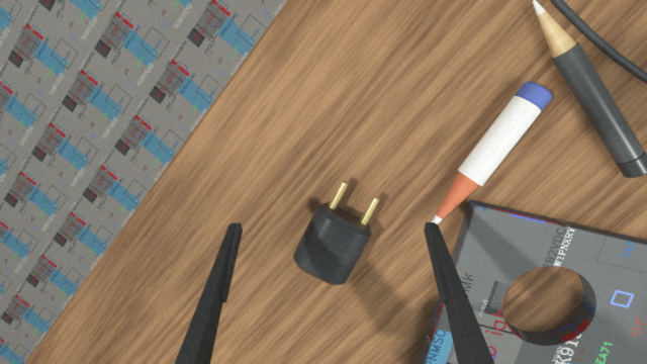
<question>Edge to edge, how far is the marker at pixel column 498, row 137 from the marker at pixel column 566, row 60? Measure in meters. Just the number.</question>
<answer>0.010</answer>
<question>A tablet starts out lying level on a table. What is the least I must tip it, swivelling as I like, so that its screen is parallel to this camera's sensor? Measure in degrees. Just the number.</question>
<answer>14</answer>
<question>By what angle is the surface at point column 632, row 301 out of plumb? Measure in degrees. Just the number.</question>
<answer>90</answer>
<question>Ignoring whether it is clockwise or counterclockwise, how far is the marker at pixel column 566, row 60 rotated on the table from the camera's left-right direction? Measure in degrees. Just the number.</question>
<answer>54</answer>
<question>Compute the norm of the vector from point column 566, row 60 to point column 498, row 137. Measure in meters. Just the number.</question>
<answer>0.046</answer>
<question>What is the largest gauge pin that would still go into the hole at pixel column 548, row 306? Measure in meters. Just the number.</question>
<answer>0.048</answer>
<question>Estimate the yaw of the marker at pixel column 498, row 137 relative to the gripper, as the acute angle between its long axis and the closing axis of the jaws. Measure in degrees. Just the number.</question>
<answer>57</answer>
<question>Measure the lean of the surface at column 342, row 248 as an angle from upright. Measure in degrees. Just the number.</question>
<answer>89</answer>
